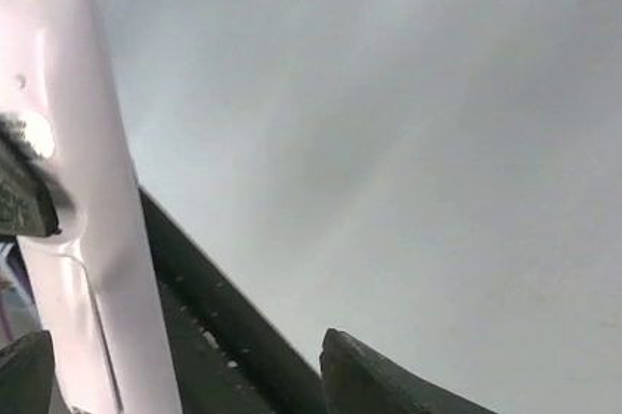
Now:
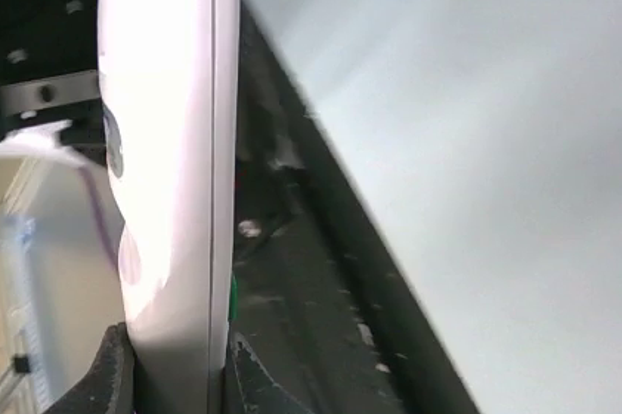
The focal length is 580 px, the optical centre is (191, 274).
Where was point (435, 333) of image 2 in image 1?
[267, 321]
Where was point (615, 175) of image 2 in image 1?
[360, 161]
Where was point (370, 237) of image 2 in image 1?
[194, 256]
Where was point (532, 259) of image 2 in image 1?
[322, 239]
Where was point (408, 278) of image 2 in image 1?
[234, 282]
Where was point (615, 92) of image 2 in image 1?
[343, 102]
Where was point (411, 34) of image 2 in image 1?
[185, 83]
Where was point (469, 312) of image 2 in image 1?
[288, 296]
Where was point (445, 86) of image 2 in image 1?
[222, 119]
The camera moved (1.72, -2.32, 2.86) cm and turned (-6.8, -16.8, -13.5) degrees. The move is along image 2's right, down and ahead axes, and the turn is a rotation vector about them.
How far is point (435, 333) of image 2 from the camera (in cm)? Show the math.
Same point in image 1: (267, 321)
Lens distortion: small
Without the rotation = (267, 321) rotated by (6.8, 16.8, 13.5) degrees = (444, 292)
Shift in y = 292 - 333 = -41 px
Pixels from centre = 292 - 274 = 18 px
Depth = (focal length · move down - pixels from centre · move ahead) / shift = (580 · (-2.32) - 18 · 2.86) / (-41) = (-1345.6 - 51.48) / (-41) = -1397.08 / (-41) = 34.1 cm
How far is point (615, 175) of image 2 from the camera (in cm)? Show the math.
Same point in image 1: (360, 161)
Lens distortion: too large to triangulate
Estimated depth ≈ 27.4 cm
